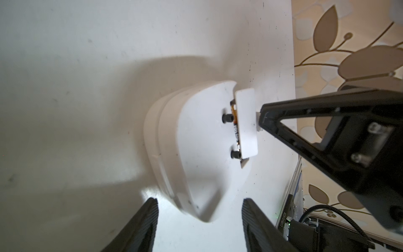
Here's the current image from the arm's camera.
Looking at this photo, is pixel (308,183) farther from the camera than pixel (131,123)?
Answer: Yes
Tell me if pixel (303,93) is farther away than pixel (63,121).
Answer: Yes
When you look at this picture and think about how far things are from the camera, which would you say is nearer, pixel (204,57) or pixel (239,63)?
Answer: Pixel (204,57)
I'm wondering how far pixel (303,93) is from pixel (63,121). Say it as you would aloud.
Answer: Sixty-three centimetres
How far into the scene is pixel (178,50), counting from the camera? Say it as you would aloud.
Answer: Eleven centimetres
